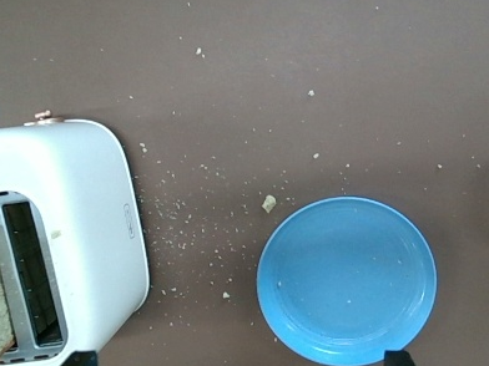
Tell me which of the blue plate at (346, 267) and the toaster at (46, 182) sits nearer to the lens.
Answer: the toaster
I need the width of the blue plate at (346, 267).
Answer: roughly 20 cm
